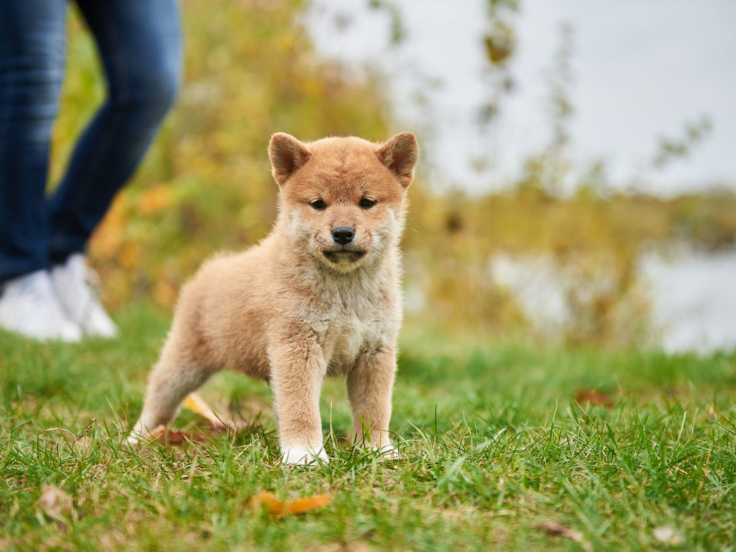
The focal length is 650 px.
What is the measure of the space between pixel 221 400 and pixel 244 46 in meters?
5.41

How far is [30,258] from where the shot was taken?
3.92m

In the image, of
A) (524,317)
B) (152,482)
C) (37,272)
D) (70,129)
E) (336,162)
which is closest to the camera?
(152,482)

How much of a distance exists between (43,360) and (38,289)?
0.84 metres

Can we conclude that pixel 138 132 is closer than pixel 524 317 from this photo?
Yes

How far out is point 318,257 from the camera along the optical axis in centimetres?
239

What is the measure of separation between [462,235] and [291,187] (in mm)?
4969

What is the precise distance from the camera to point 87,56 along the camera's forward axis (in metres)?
5.62

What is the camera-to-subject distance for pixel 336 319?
2381mm

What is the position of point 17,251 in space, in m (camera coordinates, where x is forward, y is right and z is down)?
(3.90, -2.09, -0.14)

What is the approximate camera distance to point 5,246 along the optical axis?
12.8ft

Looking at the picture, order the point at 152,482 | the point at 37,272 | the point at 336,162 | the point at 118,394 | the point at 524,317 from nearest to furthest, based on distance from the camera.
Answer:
the point at 152,482 → the point at 336,162 → the point at 118,394 → the point at 37,272 → the point at 524,317

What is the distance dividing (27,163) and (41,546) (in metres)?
2.72

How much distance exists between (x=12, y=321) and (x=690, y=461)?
367cm

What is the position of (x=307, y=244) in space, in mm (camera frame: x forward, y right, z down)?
(2414, -224, -118)

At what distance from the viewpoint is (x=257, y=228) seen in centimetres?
753

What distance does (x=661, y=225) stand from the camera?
6.92 m

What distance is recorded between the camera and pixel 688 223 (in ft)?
24.1

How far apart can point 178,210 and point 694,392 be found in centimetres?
628

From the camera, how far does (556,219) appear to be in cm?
684

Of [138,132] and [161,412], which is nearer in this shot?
[161,412]

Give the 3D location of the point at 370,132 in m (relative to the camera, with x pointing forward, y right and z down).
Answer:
(8.06, 0.03, -1.77)
